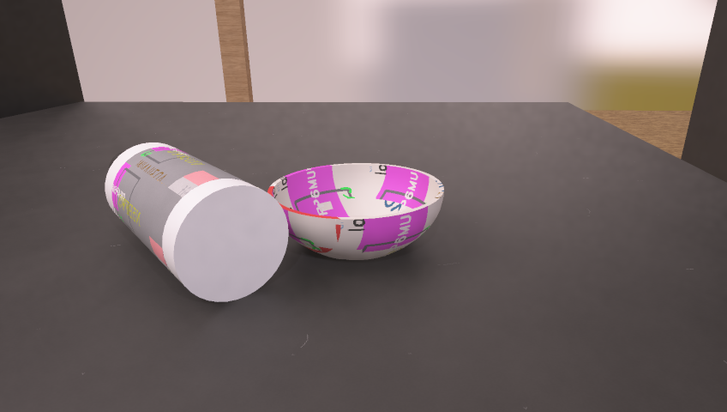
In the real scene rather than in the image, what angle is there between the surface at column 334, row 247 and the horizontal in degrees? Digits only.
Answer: 55
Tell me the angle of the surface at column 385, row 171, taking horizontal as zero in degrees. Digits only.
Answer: 84
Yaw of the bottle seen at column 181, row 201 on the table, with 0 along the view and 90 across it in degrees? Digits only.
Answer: 40
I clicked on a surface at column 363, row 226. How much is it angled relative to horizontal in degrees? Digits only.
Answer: 85
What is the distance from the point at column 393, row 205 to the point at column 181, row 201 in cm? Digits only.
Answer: 15.2
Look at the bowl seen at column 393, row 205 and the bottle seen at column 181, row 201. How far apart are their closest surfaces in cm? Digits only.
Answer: 0.5
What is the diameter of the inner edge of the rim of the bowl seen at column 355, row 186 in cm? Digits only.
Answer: 10.1
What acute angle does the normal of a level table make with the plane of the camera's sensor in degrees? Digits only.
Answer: 21
